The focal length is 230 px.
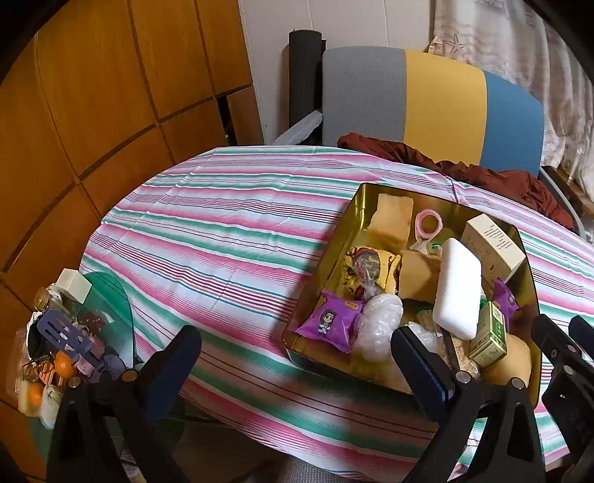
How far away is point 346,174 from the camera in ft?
1.477

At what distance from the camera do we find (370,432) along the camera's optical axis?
6.19 inches

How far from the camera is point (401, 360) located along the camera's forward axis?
93 mm

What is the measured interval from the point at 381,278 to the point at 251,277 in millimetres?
167

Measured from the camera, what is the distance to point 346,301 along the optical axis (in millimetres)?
222

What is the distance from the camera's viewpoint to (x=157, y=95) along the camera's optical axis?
578mm

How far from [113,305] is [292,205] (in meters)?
0.371

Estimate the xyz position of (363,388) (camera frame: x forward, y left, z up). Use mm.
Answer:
(186, -65, -123)

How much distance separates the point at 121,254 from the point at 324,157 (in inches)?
20.25

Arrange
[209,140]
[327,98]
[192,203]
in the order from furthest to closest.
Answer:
[209,140], [327,98], [192,203]

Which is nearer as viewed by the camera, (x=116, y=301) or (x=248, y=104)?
(x=116, y=301)

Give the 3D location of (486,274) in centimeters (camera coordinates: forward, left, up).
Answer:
(23.2, -26.5, -2.1)

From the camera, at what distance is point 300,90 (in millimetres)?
907

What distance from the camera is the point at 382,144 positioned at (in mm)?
563

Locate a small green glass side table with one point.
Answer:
(111, 297)

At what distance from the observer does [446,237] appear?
29.8 centimetres

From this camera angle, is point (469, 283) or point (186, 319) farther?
point (186, 319)

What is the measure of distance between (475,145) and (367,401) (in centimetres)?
105.9
